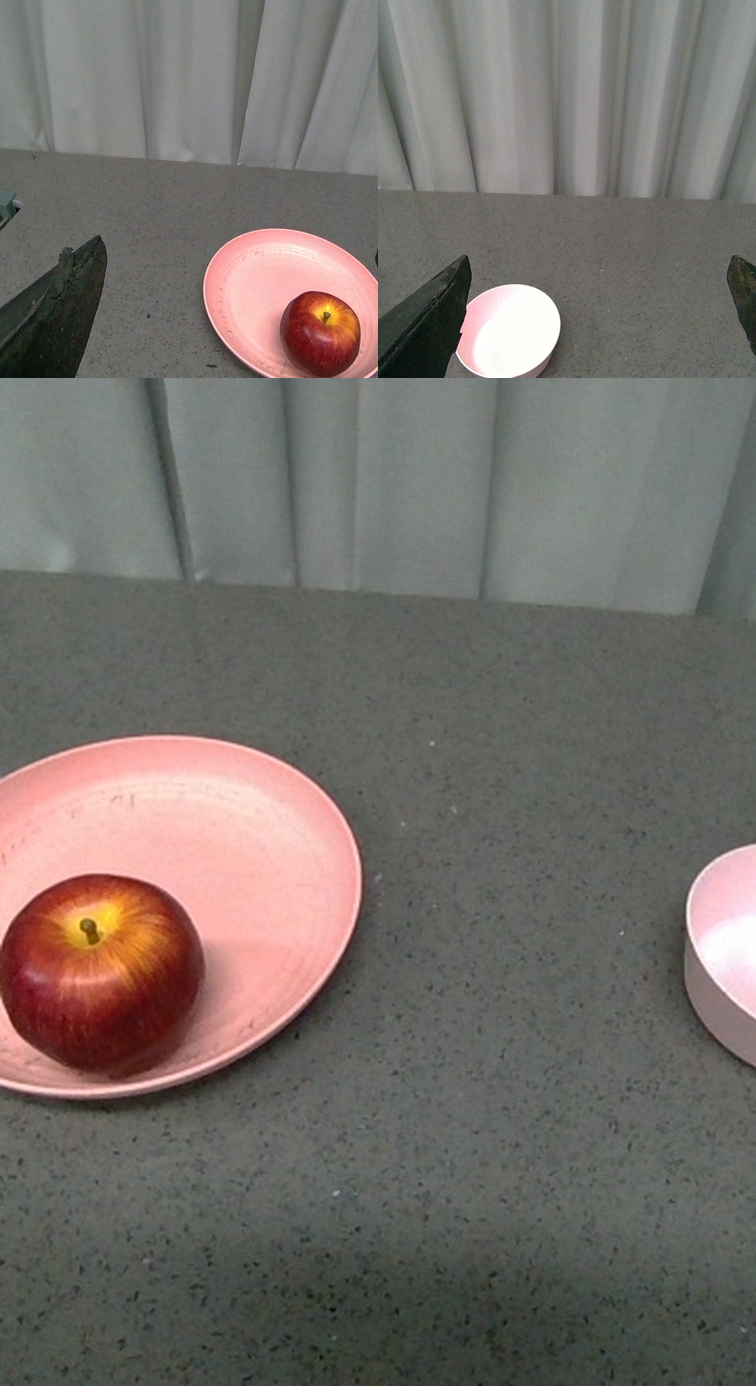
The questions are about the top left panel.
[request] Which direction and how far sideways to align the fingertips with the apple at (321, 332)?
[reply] 9.6 centimeters right, more or less.
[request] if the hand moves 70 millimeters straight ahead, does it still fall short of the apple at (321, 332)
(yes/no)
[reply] yes
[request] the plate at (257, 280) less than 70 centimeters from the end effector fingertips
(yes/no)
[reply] yes
